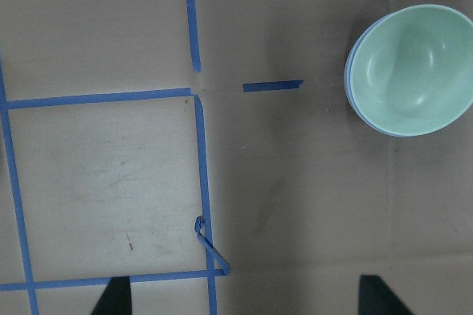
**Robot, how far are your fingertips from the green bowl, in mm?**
381 millimetres

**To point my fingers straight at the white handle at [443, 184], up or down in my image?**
Not in this picture

